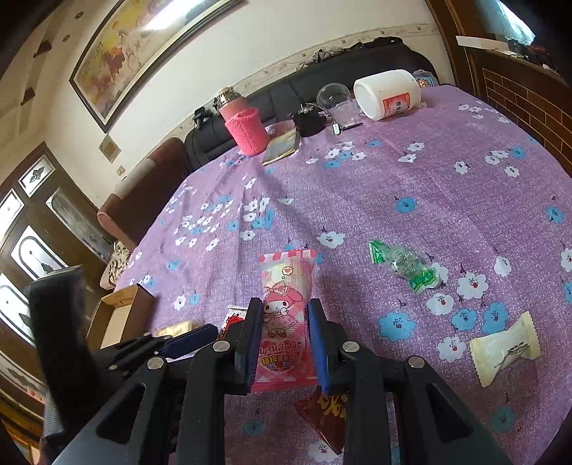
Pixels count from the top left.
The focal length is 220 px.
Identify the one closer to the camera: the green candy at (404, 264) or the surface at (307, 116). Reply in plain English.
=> Of the surface at (307, 116) and the green candy at (404, 264), the one nearer the lens is the green candy at (404, 264).
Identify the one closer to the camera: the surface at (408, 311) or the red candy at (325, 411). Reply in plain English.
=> Of the red candy at (325, 411) and the surface at (408, 311), the one nearer the lens is the red candy at (325, 411).
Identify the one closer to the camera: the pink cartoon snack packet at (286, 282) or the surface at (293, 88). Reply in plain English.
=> Of the surface at (293, 88) and the pink cartoon snack packet at (286, 282), the one nearer the lens is the pink cartoon snack packet at (286, 282).
